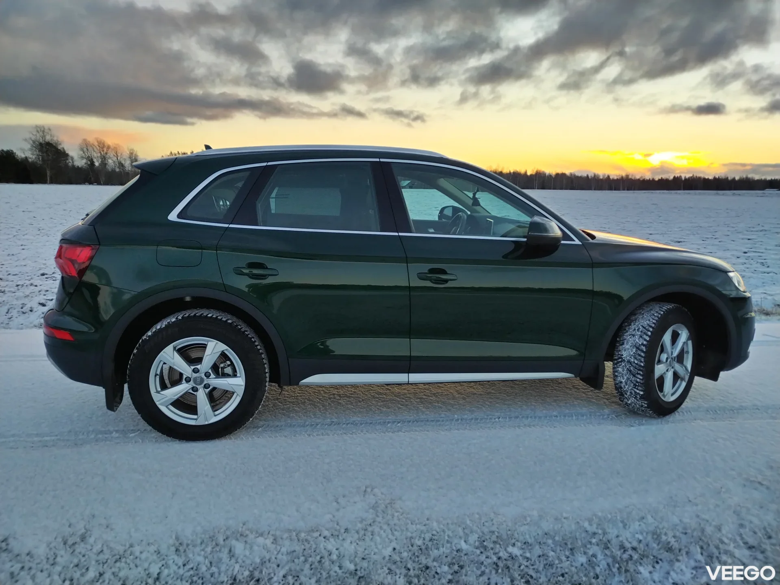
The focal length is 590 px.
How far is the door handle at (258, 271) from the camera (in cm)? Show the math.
Edges: (232, 268), (278, 274)
Real size ≈ 24.2 cm
Size in the image = sqrt((278 - 232)^2 + (274 - 268)^2) = 46 px
Depth = focal length * real size / size in the image = 590 * 24.2 / 46 = 310.4 cm
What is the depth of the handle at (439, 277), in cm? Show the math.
Edges: (416, 275), (457, 277)
Real size ≈ 22.7 cm
Size in the image = sqrt((457 - 416)^2 + (277 - 275)^2) = 41 px
Depth = focal length * real size / size in the image = 590 * 22.7 / 41 = 326.7 cm
